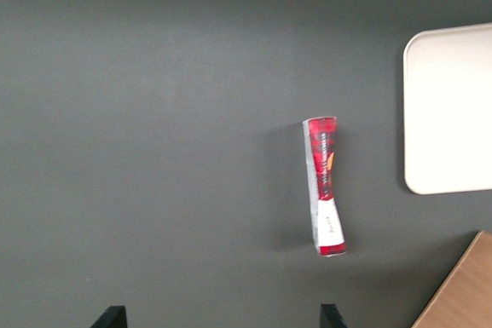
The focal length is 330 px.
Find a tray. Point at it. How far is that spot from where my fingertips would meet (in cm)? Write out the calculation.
Where the fingertips would meet: at (220, 307), depth ≈ 16.3 cm
Tray: at (460, 105), depth ≈ 55.5 cm
Forward = object depth − fingertip depth = 55.5 − 16.3 = 39.2 cm
Right of the fingertips ≈ 37.6 cm
Down from the fingertips ≈ -21.6 cm
Distance = √(forward² + right² + down²) = √(39.2² + 37.6² + (-21.6)²) = 58.5 cm
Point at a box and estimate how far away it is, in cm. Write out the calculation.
Location: (324, 186)
Opposite edges: (319, 117), (329, 256)
Span in the image = √((329 − 319)² + (256 − 117)²) = 139 px
Physical span ≈ 20.9 cm
Distance from the camera = focal length × physical span / span in the image = 330 × 20.9 / 139 = 49.6 cm
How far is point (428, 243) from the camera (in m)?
0.60
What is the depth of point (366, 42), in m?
0.55
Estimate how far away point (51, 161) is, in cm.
61.6
